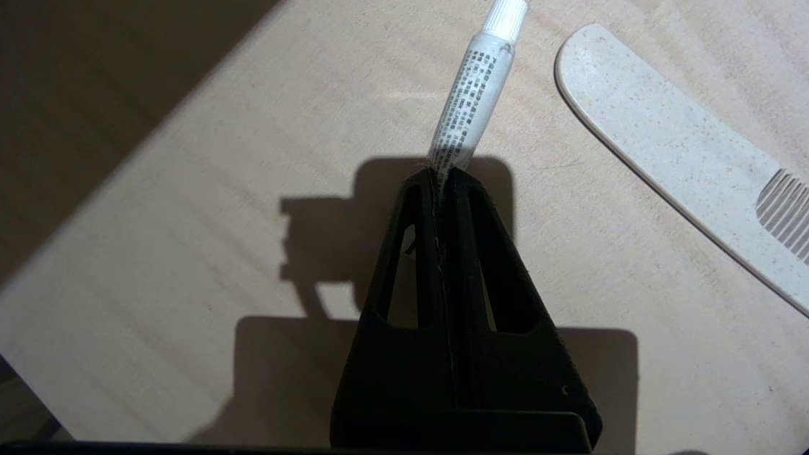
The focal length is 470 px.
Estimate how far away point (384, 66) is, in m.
0.128
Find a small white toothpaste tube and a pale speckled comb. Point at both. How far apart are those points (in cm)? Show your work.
Small white toothpaste tube: pixel (474, 89), depth ≈ 12.0 cm
Pale speckled comb: pixel (702, 165), depth ≈ 12.2 cm
Offset across the image ≈ 6.3 cm
Depth offset = 12.2 − 12.0 = 0.2 cm
Straight-line distance = √(offset across the image² + depth offset²) = √(6.3² + 0.2²) = 6.3 cm
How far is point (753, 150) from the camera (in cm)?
12.2
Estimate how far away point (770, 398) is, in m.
0.124
